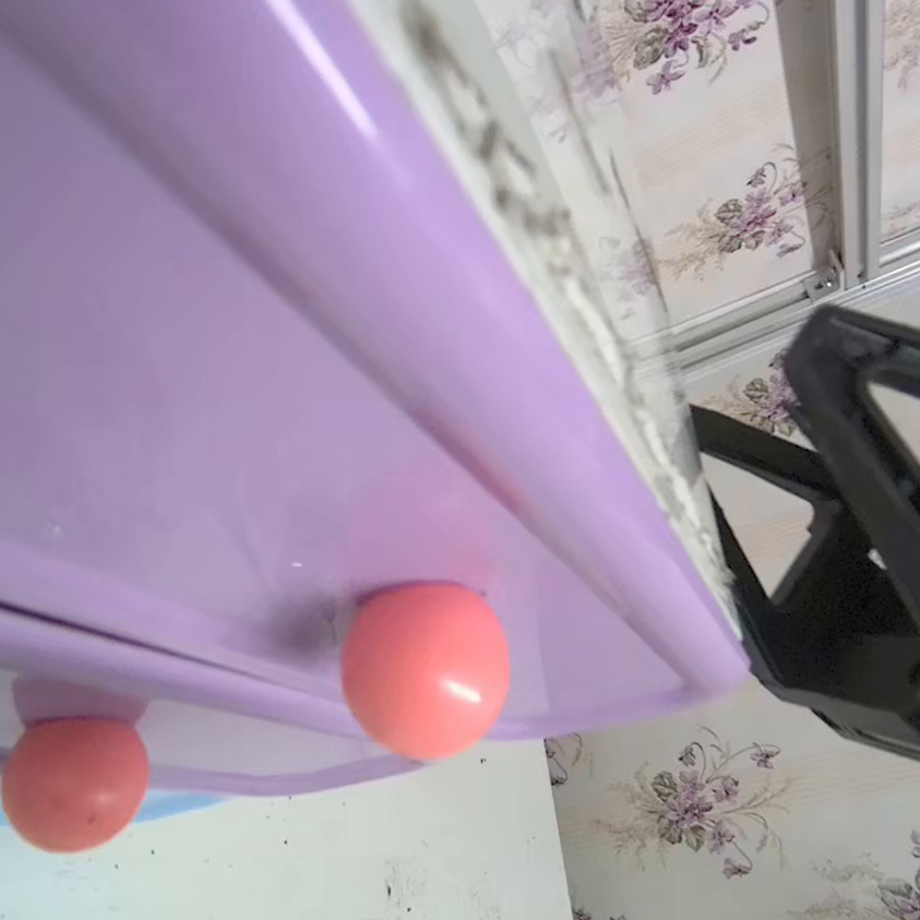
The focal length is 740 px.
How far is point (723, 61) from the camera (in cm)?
53.1
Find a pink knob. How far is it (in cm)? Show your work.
Location: (426, 650)
Opposite edges: (425, 584), (425, 760)
Apparent size = 760 − 584 = 176 px
Actual size ≈ 2.2 cm
Distance = focal length × actual size ÷ apparent size = 740 × 2.2 ÷ 176 = 9.3 cm
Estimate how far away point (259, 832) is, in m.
0.328
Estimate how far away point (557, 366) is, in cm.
5.9
